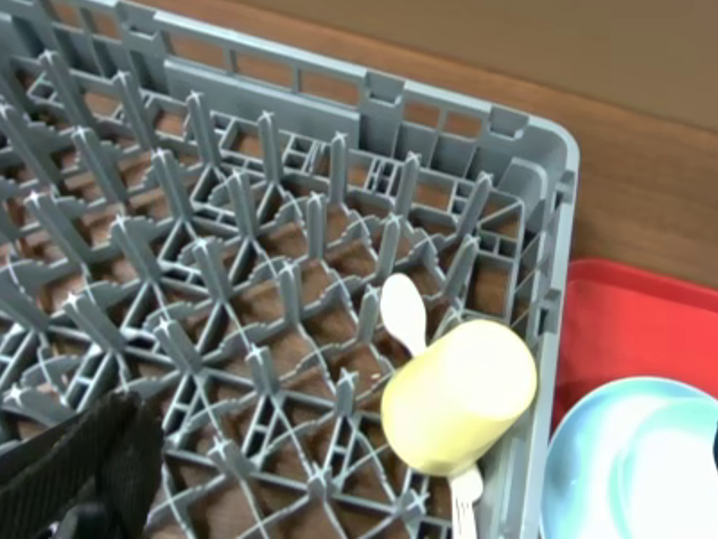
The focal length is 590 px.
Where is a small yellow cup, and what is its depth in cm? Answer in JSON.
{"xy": [460, 396], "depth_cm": 30.4}
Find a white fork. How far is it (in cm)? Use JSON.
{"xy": [465, 500], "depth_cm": 35.9}
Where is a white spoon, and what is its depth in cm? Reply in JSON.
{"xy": [399, 309], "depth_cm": 40.7}
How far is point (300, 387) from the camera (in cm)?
39.7
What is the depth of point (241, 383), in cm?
38.7
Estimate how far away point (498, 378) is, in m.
0.31
